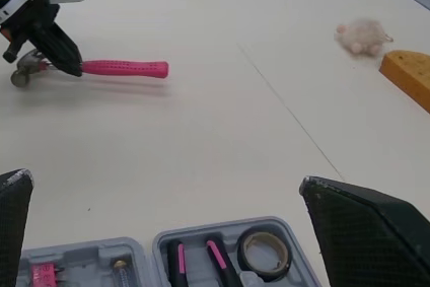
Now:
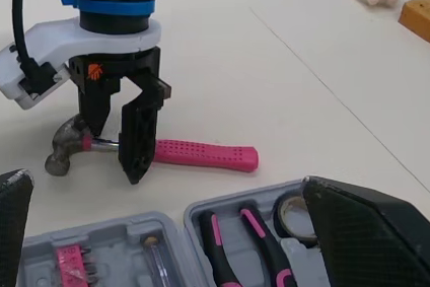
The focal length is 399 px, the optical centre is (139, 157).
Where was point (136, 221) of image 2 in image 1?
[108, 245]
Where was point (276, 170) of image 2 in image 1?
[246, 206]
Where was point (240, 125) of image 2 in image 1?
[218, 160]
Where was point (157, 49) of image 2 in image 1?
moved
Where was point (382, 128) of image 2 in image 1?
[351, 172]
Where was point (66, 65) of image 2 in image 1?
moved
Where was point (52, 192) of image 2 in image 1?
[35, 211]
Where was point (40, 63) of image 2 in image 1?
moved
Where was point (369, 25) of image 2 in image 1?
[351, 72]
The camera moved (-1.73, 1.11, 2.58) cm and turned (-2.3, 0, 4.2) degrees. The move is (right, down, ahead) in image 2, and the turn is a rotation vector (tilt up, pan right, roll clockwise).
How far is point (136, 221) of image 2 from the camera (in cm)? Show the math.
Same point in image 1: (108, 245)
Lens distortion: small
With the camera's turn undone = (108, 245) rotated by (2.3, 0, -4.2) degrees = (114, 230)
Disparity in x = 114 − 136 = -22 px
Pixels from centre = 114 − 139 = -25 px
Depth = (focal length × move right − pixels from centre × move ahead) ÷ disparity = (399 × (-1.73) − (-25) × 2.58) ÷ (-22) = (-690.27 − (-64.5)) ÷ (-22) = -625.77 ÷ (-22) = 28.4 cm
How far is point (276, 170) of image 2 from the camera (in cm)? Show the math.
Same point in image 1: (246, 206)
Lens distortion: small
With the camera's turn undone = (246, 206) rotated by (2.3, 0, -4.2) degrees = (248, 182)
Disparity in x = 248 − 276 = -28 px
Pixels from centre = 248 − 139 = 109 px
Depth = (focal length × move right − pixels from centre × move ahead) ÷ disparity = (399 × (-1.73) − 109 × 2.58) ÷ (-28) = (-690.27 − 281.22) ÷ (-28) = -971.49 ÷ (-28) = 34.7 cm
